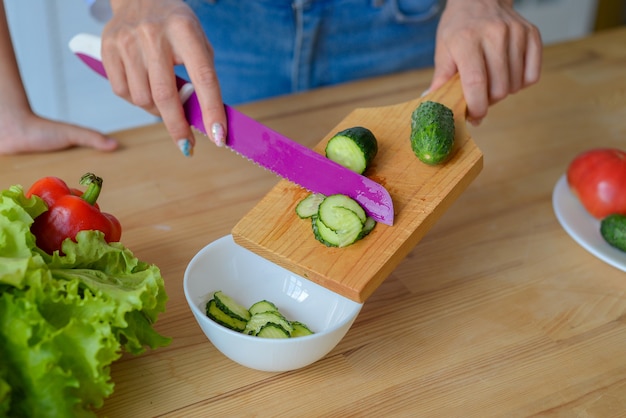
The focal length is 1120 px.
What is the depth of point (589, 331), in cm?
94.3
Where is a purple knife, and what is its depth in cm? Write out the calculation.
Position in the image: (270, 145)
Endpoints: (69, 43), (393, 214)
Size in the image = √((393 − 69)² + (214 − 43)²) = 366 px
Real size ≈ 30.8 cm
Distance from the camera = focal length × real size ÷ size in the image = 1120 × 30.8 ÷ 366 = 94.3 cm
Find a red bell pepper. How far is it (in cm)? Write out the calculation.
Position in the image: (70, 212)
Endpoints: (26, 195), (119, 222)
Size in the image = √((119 − 26)² + (222 − 195)²) = 97 px
Real size ≈ 7.7 cm
Distance from the camera = focal length × real size ÷ size in the image = 1120 × 7.7 ÷ 97 = 88.9 cm
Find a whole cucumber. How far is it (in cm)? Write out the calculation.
Position in the image: (432, 132)
Endpoints: (432, 101), (432, 164)
Size in the image = 164 − 101 = 63 px
Real size ≈ 5.3 cm
Distance from the camera = focal length × real size ÷ size in the image = 1120 × 5.3 ÷ 63 = 94.2 cm
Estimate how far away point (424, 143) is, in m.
0.944
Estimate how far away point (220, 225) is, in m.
1.042
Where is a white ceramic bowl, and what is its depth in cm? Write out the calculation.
Position in the image: (269, 287)
Endpoints: (187, 269), (337, 341)
Size in the image = √((337 − 187)² + (341 − 269)²) = 166 px
Real size ≈ 13.7 cm
Distance from the camera = focal length × real size ÷ size in the image = 1120 × 13.7 ÷ 166 = 92.4 cm
